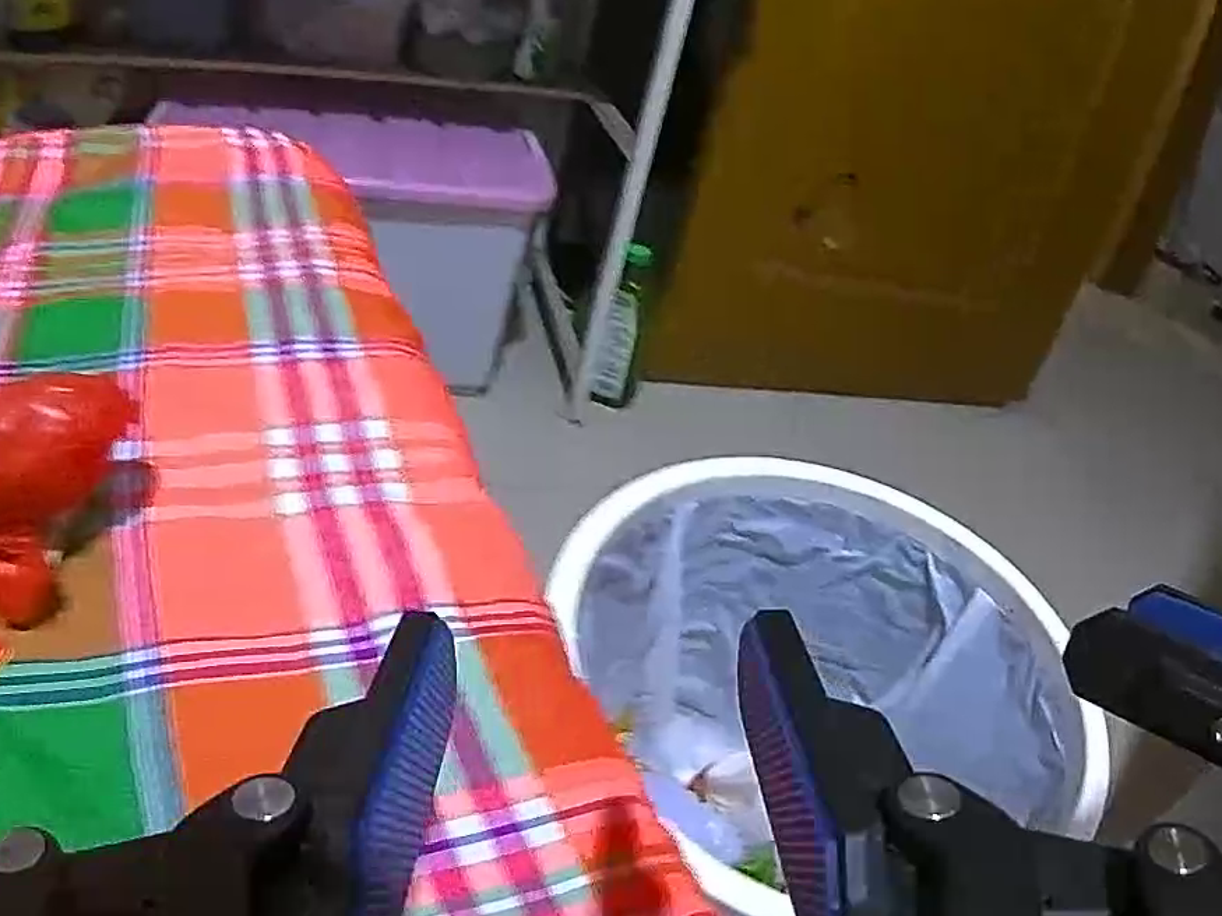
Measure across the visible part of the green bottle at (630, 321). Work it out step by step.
True size ≈ 23.6 cm
Edges: (608, 405), (650, 250)
Size in the image = √((650 − 608)² + (405 − 250)²) = 161 px
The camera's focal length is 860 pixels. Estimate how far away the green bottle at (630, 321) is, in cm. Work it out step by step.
Distance = focal length × true size ÷ size in the image = 860 × 23.6 ÷ 161 = 126.1 cm
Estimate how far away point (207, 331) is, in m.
0.312
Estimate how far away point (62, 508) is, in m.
0.197
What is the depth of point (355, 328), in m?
0.339
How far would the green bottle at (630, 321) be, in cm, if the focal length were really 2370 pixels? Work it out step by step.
Distance = focal length × true size ÷ size in the image = 2370 × 23.6 ÷ 161 = 347.4 cm
